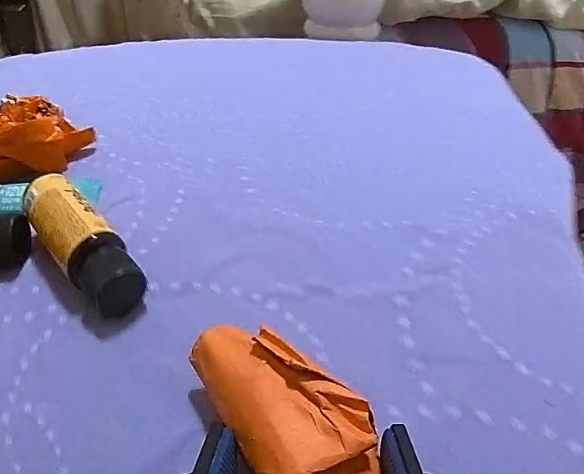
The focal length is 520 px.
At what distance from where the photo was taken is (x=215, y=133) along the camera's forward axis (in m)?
0.25

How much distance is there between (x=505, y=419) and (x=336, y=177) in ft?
0.40

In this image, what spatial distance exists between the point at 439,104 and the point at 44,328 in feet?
0.72

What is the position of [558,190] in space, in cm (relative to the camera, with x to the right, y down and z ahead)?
(12.1, -2.5, 21.4)

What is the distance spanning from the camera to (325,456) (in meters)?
0.10

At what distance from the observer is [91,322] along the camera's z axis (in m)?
0.16

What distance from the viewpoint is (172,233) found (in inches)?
7.56

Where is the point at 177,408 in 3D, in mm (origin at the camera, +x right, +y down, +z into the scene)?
(-32, 47, 136)

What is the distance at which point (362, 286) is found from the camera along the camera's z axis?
0.17 meters

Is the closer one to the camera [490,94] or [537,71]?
[490,94]

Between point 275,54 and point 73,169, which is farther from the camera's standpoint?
point 275,54

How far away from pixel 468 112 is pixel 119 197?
0.590 feet

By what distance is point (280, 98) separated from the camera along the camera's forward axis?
271mm

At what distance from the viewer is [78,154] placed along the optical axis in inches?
9.53

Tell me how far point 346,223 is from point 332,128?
72 mm

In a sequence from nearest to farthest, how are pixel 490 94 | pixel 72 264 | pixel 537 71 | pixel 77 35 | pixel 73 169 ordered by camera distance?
1. pixel 72 264
2. pixel 73 169
3. pixel 490 94
4. pixel 537 71
5. pixel 77 35

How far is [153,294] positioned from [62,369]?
0.132ft

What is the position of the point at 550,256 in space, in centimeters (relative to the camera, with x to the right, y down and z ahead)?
(9.6, 0.5, 17.6)

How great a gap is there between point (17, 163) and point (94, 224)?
0.09 metres

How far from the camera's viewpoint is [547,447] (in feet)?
0.39

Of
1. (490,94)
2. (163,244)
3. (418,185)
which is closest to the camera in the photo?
(163,244)

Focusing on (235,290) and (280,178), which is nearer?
(235,290)

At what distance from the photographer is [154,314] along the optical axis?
0.533 feet
